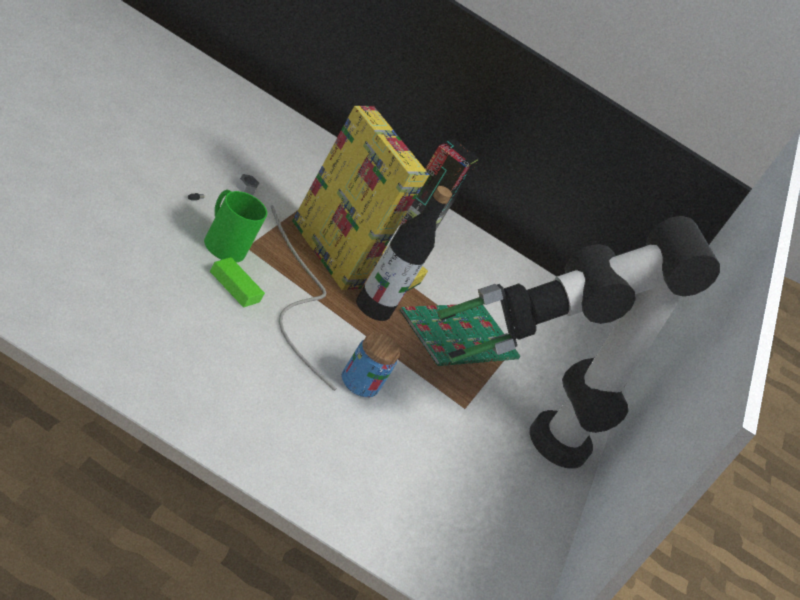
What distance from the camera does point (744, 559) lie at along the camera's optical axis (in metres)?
4.29

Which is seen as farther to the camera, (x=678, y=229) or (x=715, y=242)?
(x=715, y=242)

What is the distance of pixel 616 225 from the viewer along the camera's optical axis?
3202 millimetres

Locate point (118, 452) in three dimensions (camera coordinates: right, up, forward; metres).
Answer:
(-0.670, -0.363, 3.444)

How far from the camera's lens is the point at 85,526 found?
323.1 centimetres

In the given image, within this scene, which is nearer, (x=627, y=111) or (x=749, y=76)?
(x=627, y=111)

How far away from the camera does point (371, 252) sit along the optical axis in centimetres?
277.6

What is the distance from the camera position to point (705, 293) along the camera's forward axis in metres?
2.80

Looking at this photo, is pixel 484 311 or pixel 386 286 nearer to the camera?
pixel 386 286

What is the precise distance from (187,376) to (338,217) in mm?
534

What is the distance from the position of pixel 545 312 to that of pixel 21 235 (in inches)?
35.95

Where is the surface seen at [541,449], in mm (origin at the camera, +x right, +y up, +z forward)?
(266, -281, 2716)

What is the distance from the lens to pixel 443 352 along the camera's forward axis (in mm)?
2805

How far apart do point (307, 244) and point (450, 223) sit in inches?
17.27

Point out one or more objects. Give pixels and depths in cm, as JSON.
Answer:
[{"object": "block", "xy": [237, 282], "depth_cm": 263.7}, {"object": "box", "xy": [359, 197], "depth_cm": 276.2}]

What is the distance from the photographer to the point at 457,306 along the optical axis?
2467mm

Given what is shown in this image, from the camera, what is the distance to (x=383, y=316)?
9.172 ft

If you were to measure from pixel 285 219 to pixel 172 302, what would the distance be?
0.43m
